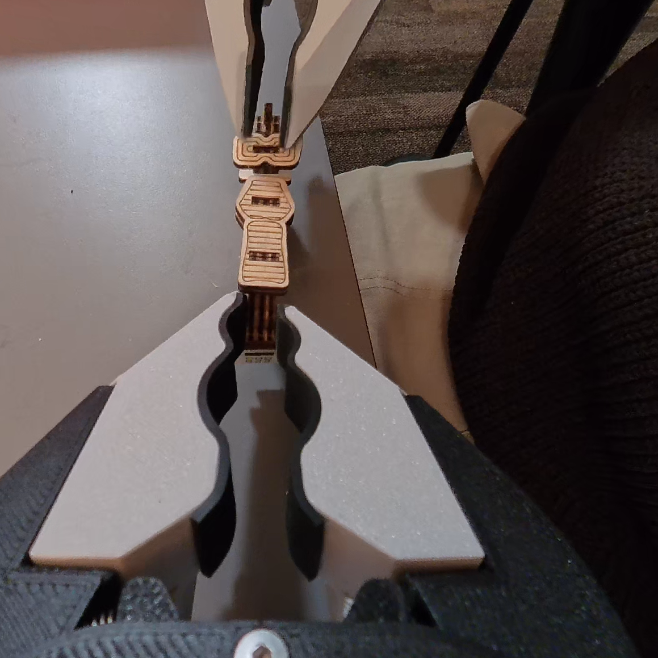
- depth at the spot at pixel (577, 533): 19 cm
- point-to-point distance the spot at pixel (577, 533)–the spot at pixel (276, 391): 14 cm
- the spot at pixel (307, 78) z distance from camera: 14 cm
